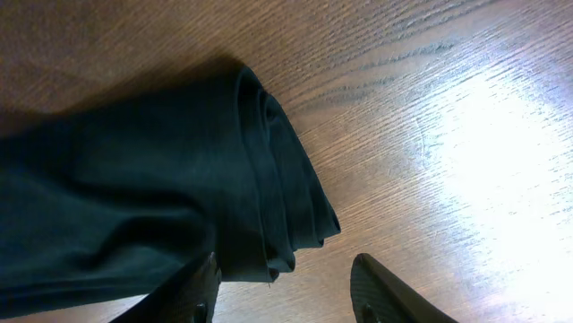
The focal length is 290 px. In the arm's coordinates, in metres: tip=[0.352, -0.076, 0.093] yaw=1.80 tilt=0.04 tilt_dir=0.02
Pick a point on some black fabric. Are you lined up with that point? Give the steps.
Black fabric: at (159, 179)
Spot straight below the gripper: (286, 151)
Gap right in the image: about -0.077 m
Gap up in the image: about -0.017 m
Image right, in the arm's axes = (cos(yaw), sin(yaw)) = (cos(1.80), sin(1.80)) = (-0.227, 0.974)
Image up, in the arm's axes = (-sin(yaw), cos(yaw)) = (-0.974, -0.227)
Move = gap right * image right + gap up * image up = -0.077 * (-0.227, 0.974) + (-0.017) * (-0.974, -0.227) = (0.034, -0.071) m
Target = tip + move = (0.352, -0.076) + (0.034, -0.071) = (0.386, -0.147) m
Distance to move = sqrt(0.034^2 + (-0.071)^2) = 0.079 m
Lined up (within 0.02 m)? 0.079 >= 0.02, so no
